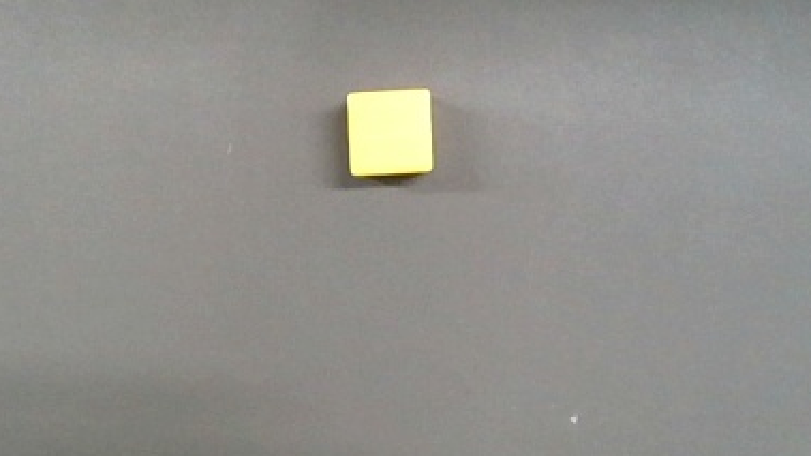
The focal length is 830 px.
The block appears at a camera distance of 497 millimetres.
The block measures 49 millimetres across.
